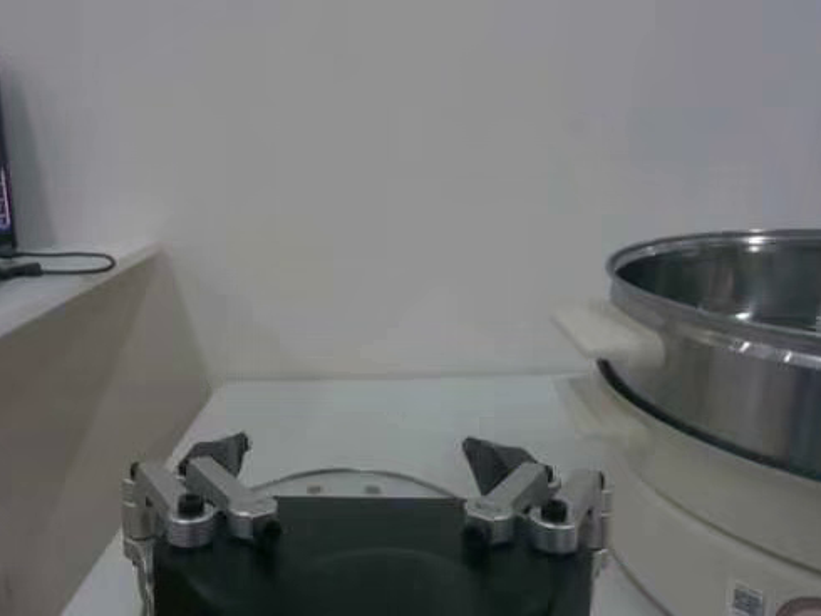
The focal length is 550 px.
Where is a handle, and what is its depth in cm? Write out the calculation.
Pixel: (607, 333)
Endpoints: (557, 324), (660, 339)
Span in pixels = √((660 - 557)² + (339 - 324)²) = 104 px
Actual span ≈ 6.2 cm
Distance from the camera = focal length × actual span / span in pixels = 550 × 6.2 / 104 = 32.8 cm
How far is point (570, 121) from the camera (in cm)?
65.8
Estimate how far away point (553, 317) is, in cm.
39.0
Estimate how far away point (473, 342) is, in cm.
73.9
